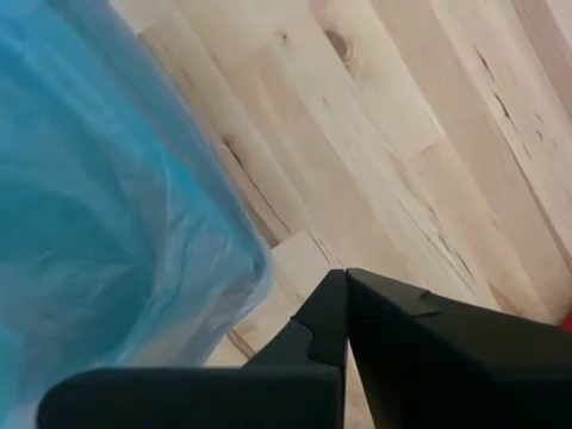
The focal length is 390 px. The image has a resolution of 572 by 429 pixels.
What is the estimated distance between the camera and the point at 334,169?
31.7cm

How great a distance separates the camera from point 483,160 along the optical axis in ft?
1.051

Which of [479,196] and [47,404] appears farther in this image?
[479,196]

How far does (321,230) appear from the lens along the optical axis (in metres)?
0.321

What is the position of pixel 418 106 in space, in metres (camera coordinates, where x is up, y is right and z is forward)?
(0.090, 0.111, 0.315)

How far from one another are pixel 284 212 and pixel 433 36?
19.1 centimetres

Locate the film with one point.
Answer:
[66,204]

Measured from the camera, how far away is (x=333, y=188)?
318 millimetres

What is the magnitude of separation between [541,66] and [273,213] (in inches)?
10.29

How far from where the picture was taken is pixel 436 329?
0.059 metres

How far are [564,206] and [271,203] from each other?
0.259 metres

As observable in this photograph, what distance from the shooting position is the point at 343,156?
1.037ft

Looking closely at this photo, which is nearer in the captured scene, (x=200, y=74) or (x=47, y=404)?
(x=47, y=404)

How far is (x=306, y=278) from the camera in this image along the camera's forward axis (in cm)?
32.3

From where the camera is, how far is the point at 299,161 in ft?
1.034

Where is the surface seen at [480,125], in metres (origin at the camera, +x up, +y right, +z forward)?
(0.076, 0.166, 0.318)

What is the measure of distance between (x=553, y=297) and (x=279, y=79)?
12.12 inches
